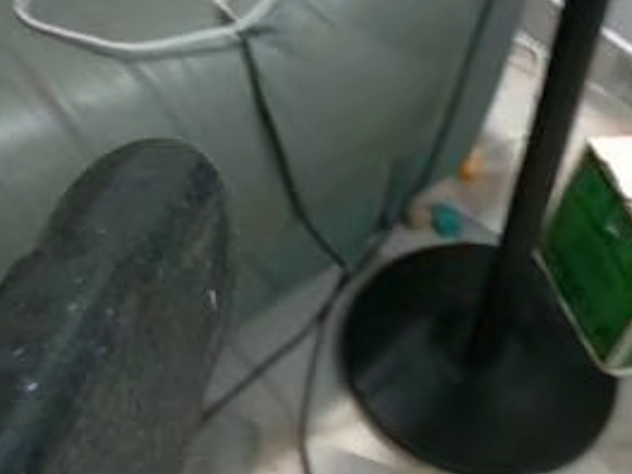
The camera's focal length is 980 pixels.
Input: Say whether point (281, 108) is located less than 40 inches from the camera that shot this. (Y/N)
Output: Y
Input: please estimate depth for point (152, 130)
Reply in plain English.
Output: Point (152, 130) is at a depth of 25.4 inches.
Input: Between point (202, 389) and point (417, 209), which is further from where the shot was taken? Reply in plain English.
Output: Of point (417, 209) and point (202, 389), the one with the larger depth is point (417, 209).
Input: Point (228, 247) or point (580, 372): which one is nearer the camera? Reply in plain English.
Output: For point (228, 247) versus point (580, 372), closer to the camera is point (228, 247).
